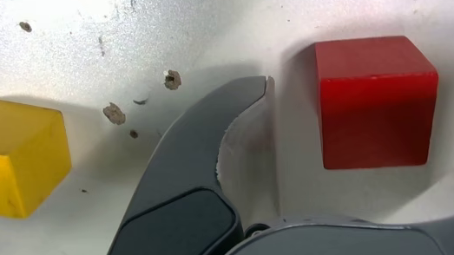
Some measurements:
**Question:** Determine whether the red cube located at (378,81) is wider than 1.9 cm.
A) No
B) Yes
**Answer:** B

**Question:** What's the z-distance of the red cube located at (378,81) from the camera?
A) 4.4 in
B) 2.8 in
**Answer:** A

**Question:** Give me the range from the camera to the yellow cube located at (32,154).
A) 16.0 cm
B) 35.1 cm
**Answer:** A

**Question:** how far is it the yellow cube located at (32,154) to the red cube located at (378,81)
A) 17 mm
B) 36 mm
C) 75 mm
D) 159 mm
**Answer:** D

